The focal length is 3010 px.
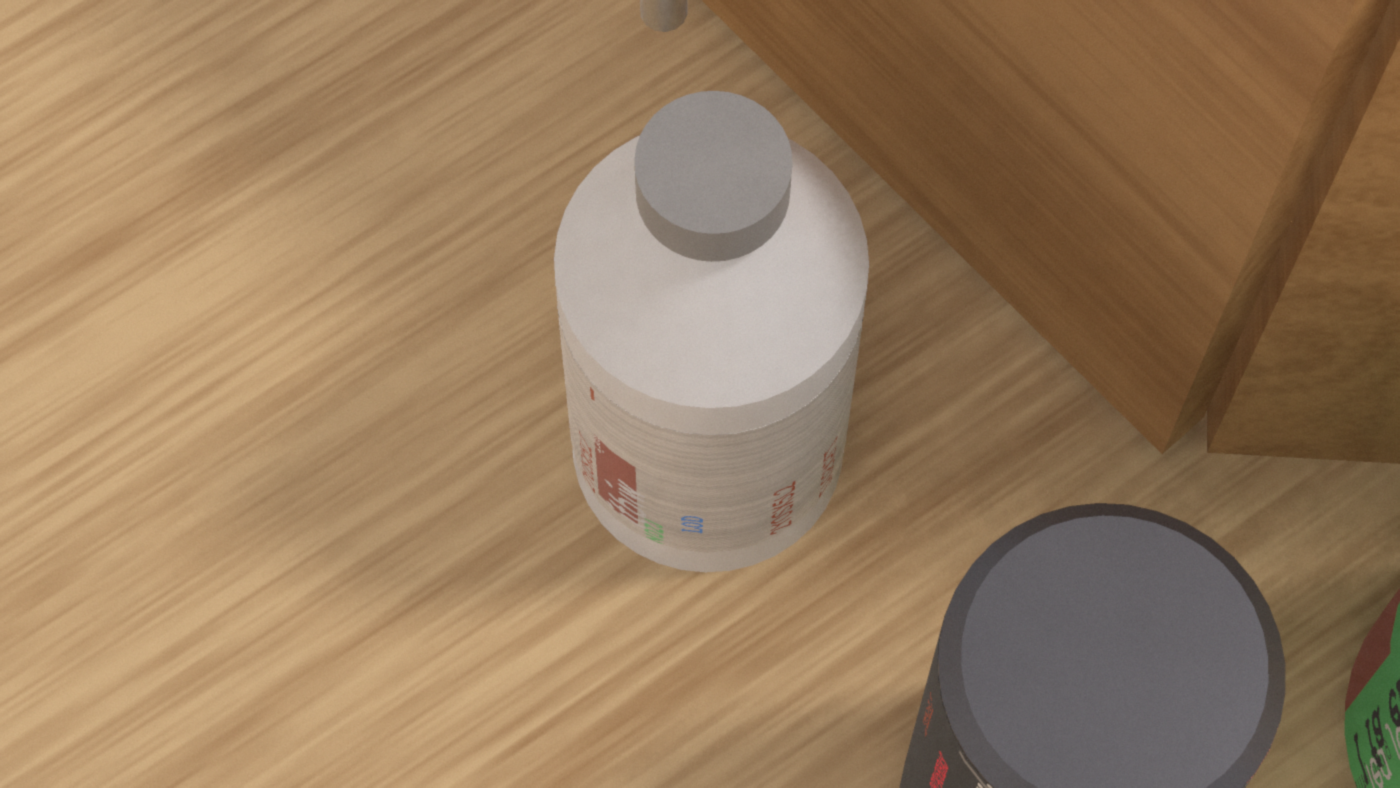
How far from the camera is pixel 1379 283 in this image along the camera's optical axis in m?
0.616

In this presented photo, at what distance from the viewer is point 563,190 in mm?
737

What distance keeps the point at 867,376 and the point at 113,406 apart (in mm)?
180

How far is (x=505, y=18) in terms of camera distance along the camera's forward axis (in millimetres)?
754

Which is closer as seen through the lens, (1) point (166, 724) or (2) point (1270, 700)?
(2) point (1270, 700)

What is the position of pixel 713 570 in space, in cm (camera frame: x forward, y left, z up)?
(70.0, -0.3, -4.1)

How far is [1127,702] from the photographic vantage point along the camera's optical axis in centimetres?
56.4

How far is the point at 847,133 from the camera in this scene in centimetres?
73.4

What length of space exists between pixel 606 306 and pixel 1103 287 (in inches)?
5.13

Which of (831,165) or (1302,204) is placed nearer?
(1302,204)

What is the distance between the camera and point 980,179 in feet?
2.250

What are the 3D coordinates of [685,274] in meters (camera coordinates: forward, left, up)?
(0.584, 0.003, 0.023)

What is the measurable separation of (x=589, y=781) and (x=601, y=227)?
0.148 metres

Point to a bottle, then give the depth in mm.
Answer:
[710, 334], 591 mm

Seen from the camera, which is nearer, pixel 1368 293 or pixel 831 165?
pixel 1368 293

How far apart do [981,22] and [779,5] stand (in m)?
0.095

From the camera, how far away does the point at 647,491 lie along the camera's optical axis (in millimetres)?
658

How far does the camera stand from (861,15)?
26.67 inches
